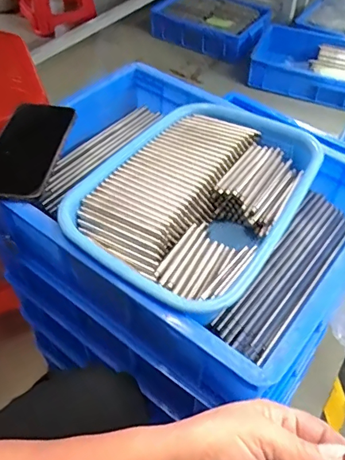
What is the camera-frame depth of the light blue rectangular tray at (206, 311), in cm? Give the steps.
Edge pixels: (244, 110), (129, 283)
Actual size across the line of sight: about 23.6 cm
Size in the image = sqrt((244 - 129)^2 + (283 - 110)^2) = 208 px
Focal length: about 450 px
Distance from the camera = focal length * actual size / size in the image = 450 * 23.6 / 208 = 51.1 cm
